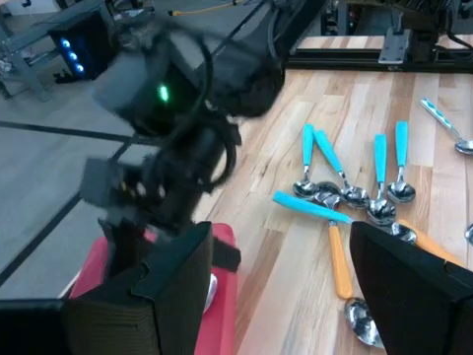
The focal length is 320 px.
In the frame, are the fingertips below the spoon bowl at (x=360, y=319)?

no

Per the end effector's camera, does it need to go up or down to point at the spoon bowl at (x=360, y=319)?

down

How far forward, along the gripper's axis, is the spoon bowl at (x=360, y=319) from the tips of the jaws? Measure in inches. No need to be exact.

7 inches

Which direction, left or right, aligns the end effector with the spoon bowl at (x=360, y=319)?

right

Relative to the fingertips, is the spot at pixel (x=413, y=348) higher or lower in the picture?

lower

